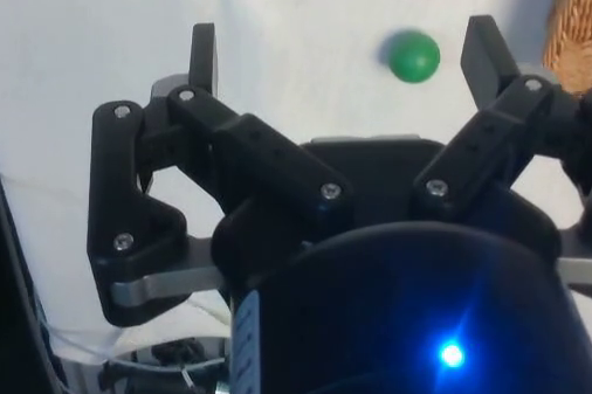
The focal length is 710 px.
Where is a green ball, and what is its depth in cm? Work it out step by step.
Pixel: (413, 56)
Endpoints: (406, 81), (422, 33)
Size in pixels = √((422 − 406)² + (81 − 33)²) = 51 px
Actual size ≈ 4.2 cm
Distance from the camera = focal length × actual size ÷ size in pixels = 710 × 4.2 ÷ 51 = 58.5 cm
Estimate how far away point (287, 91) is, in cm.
66.1
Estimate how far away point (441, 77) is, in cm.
65.8
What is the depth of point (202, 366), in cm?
94.3
